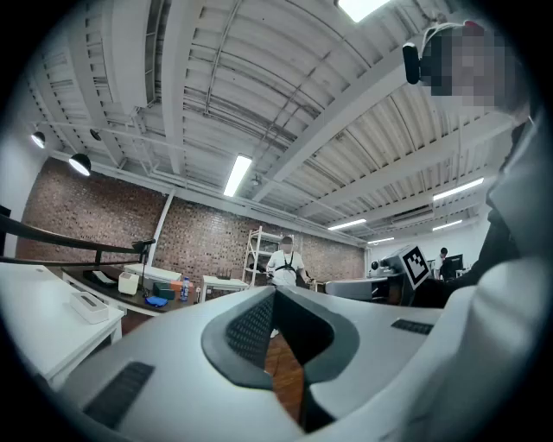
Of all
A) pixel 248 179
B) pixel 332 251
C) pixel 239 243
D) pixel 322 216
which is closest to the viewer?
pixel 248 179

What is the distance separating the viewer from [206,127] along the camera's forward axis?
8.404 feet

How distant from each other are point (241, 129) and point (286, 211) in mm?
4928

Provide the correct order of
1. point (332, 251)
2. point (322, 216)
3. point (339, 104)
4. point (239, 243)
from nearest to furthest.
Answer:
point (339, 104) < point (239, 243) < point (322, 216) < point (332, 251)

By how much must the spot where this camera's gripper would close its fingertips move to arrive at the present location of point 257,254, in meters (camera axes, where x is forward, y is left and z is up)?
(4.516, 0.876, -1.166)

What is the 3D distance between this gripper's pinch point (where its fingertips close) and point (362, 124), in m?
3.513

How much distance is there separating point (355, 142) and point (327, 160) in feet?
2.998

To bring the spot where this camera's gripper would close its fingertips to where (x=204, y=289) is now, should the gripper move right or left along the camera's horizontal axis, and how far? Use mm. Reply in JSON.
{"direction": "left", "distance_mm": 2044}

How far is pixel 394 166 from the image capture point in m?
2.993

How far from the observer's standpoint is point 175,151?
286.3 centimetres

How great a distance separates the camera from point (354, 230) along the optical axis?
28.420 ft

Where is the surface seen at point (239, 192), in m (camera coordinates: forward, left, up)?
(5.495, 1.796, 1.220)

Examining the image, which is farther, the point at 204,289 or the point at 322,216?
the point at 322,216

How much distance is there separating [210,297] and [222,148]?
521.7 centimetres

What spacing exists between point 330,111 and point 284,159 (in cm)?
153.8

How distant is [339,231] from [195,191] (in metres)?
8.707

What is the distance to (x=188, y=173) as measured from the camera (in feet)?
14.569

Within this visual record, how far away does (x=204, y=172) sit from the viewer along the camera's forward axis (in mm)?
4296

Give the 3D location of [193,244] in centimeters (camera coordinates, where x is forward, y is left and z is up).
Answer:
(445.3, 338.4, -92.6)

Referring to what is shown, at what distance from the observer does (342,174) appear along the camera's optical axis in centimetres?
393.4

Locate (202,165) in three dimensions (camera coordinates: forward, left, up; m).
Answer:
(3.956, 2.722, 1.935)

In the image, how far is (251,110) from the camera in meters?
2.189

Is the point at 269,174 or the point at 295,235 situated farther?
the point at 295,235

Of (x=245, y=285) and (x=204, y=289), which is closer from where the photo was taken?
(x=204, y=289)

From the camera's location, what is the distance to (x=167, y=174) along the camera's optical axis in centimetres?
364.3

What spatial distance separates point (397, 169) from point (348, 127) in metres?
2.058

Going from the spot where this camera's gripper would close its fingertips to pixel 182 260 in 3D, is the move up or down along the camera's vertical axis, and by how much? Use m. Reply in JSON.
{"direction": "down", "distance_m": 1.426}
